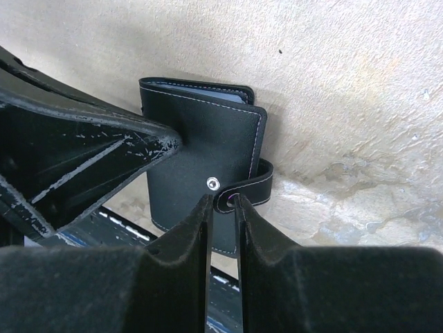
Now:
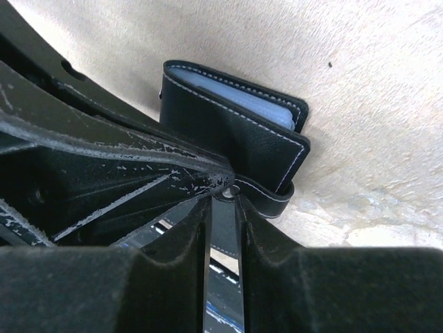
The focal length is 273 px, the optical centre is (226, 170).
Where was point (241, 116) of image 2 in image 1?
[216, 106]
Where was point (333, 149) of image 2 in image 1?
[300, 125]
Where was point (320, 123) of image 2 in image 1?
[284, 103]
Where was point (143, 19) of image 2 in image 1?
[131, 47]
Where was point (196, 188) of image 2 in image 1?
moved
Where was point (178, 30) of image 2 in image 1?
[159, 50]
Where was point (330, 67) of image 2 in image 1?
[281, 54]
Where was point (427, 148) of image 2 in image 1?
[375, 106]
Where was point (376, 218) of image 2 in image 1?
[354, 185]
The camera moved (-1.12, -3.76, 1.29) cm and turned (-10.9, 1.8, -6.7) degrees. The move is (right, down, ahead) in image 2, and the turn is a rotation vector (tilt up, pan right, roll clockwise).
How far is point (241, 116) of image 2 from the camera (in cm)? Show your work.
Same point in image 1: (216, 106)
Lens distortion: small
With the camera's turn undone = (216, 106) rotated by (10.9, -1.8, 6.7) degrees = (218, 47)
Parallax in y = 47 - 116 = -69 px
Pixels from centre = 47 - 170 = -123 px
Depth = (focal length × move down - pixels from centre × move ahead) / parallax = (273 × (-3.76) - (-123) × 1.29) / (-69) = (-1026.48 - (-158.67)) / (-69) = -867.81 / (-69) = 12.6 cm
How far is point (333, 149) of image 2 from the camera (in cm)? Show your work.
Same point in image 1: (300, 125)
Lens distortion: small
With the camera's turn undone = (300, 125) rotated by (10.9, -1.8, 6.7) degrees = (302, 79)
Parallax in y = 79 - 149 = -70 px
Pixels from centre = 79 - 170 = -91 px
Depth = (focal length × move down - pixels from centre × move ahead) / parallax = (273 × (-3.76) - (-91) × 1.29) / (-70) = (-1026.48 - (-117.39)) / (-70) = -909.09 / (-70) = 13.0 cm
